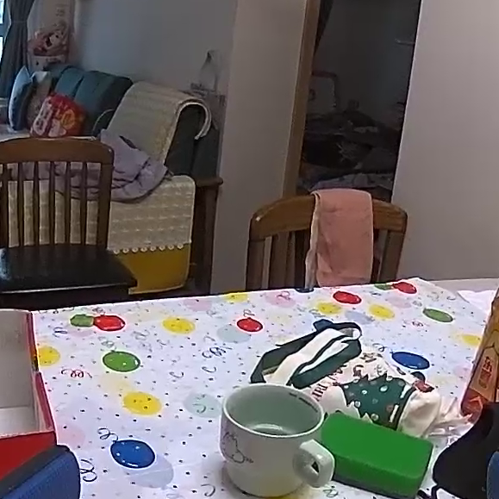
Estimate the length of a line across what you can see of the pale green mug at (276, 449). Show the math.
Actual span ≈ 10.3 cm
Edge pixels: (262, 384), (286, 495)
Span in the image = √((286 - 262)² + (495 - 384)²) = 114 px
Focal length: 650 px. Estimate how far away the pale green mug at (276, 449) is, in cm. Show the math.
Distance from the camera = focal length · actual span / span in the image = 650 · 10.3 / 114 = 58.7 cm
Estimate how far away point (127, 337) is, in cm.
79.7
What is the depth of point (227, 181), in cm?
248.3
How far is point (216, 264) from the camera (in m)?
2.568
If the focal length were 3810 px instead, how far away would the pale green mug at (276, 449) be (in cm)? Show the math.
Distance from the camera = focal length · actual span / span in the image = 3810 · 10.3 / 114 = 344.2 cm
